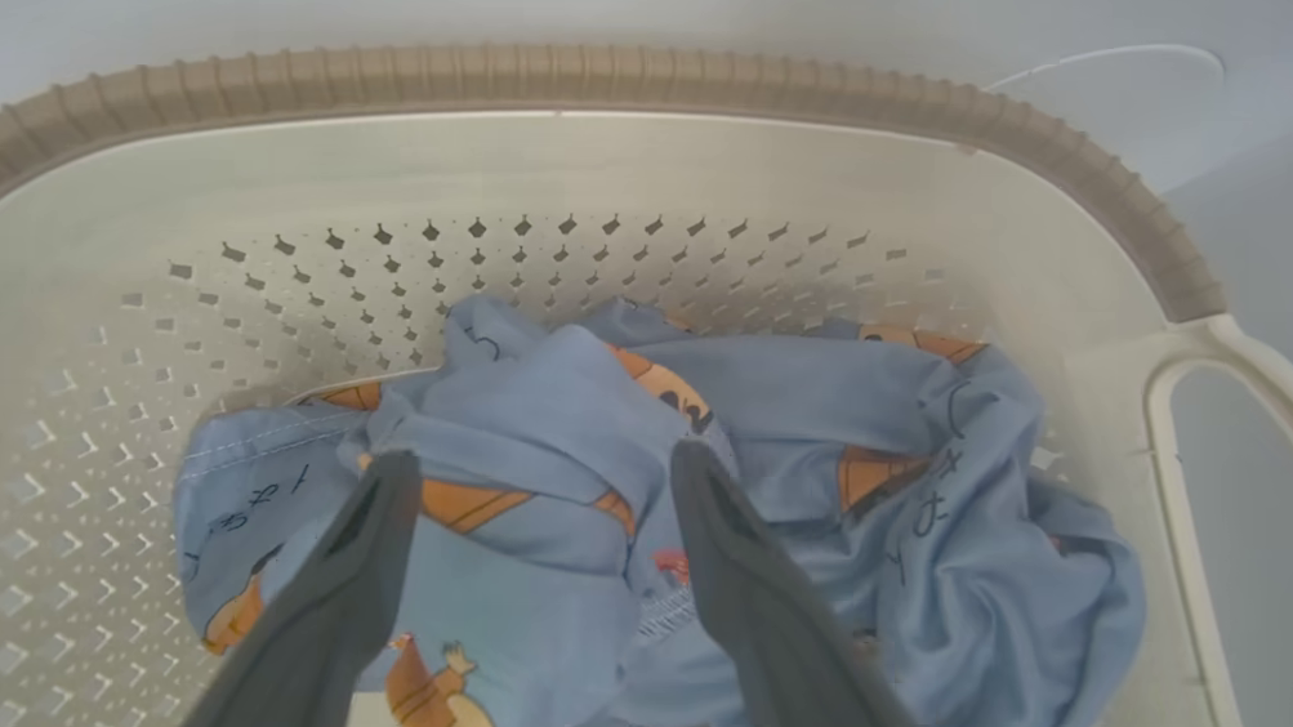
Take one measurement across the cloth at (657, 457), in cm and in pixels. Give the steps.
Real span ≈ 11.7 cm
Edges: (656, 311), (660, 726)
Span in the image = √((660 − 656)² + (726 − 311)²) = 415 px
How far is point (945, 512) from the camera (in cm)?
13.6
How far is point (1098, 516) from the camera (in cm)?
14.4
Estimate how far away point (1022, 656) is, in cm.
13.1
